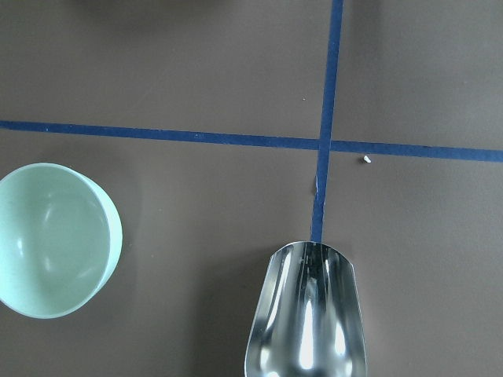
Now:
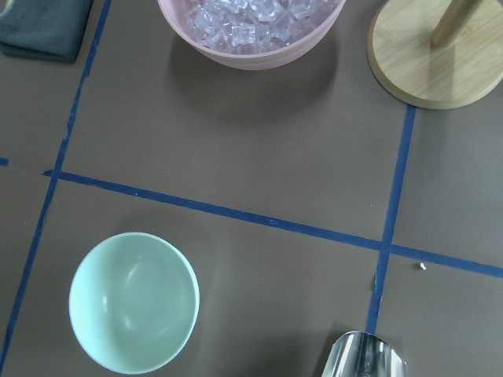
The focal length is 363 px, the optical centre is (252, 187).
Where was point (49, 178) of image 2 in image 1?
out of view
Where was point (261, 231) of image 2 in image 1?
[186, 148]
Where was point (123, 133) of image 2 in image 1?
[23, 63]
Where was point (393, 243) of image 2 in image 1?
[332, 138]
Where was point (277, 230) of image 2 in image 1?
[204, 144]
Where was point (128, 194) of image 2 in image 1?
[38, 131]
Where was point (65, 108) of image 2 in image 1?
out of view
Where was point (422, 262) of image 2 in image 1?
[366, 155]
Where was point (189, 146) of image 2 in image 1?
[95, 66]
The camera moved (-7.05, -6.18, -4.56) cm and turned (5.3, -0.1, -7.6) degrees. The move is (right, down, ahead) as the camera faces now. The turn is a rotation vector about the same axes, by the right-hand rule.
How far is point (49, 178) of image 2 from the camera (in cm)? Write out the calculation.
Same point in image 1: out of view, so can't triangulate
Depth by eye ≈ 45.6 cm
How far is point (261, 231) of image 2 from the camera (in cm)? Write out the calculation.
Same point in image 1: (186, 148)
Lens distortion: small
Without the rotation = (186, 148) rotated by (-5.3, 0.1, 7.6) degrees = (191, 173)
Disparity in x = 191 − 261 = -70 px
Pixels from centre = 191 − 252 = -61 px
Depth = (focal length × move right − pixels from centre × move ahead) / disparity = (363 × (-7.05) − (-61) × (-4.56)) / (-70) = (-2559.15 − 278.16) / (-70) = -2837.31 / (-70) = 40.5 cm
